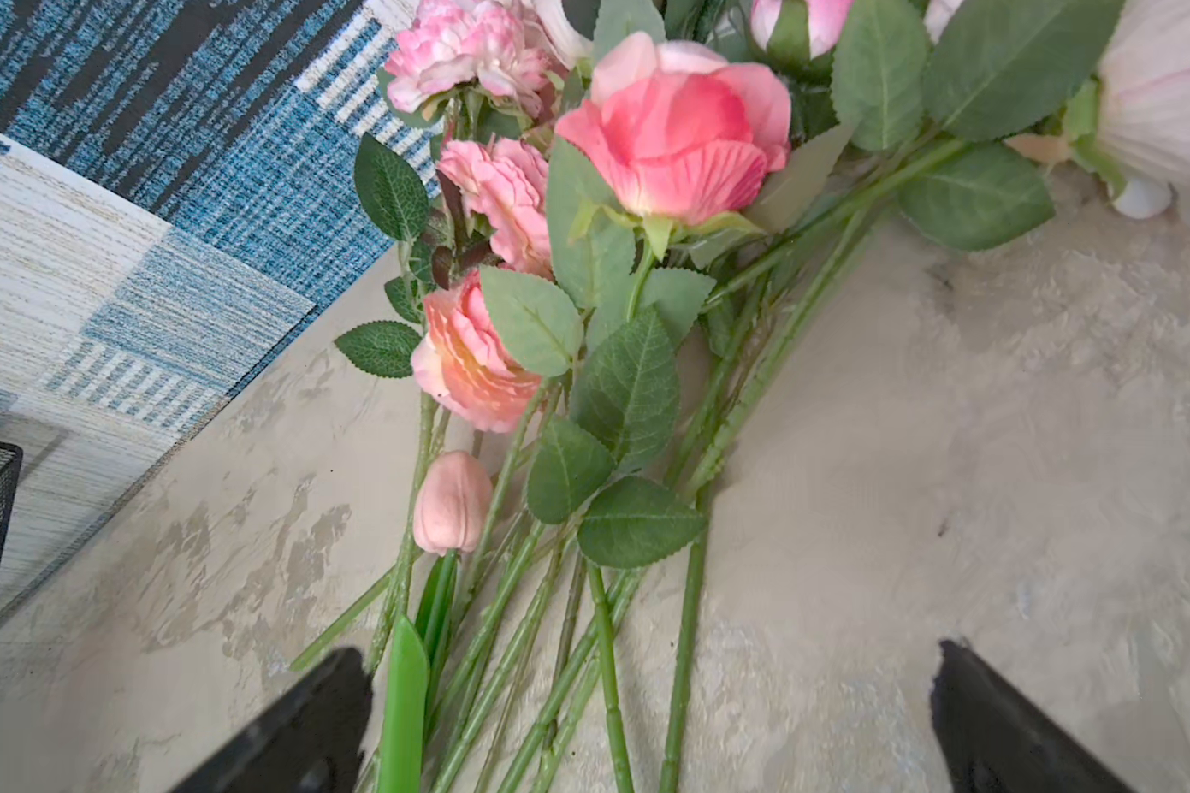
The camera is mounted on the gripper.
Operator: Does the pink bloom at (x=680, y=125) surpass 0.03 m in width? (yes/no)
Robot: Yes.
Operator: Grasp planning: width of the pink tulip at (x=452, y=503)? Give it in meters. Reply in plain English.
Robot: Around 0.030 m across.
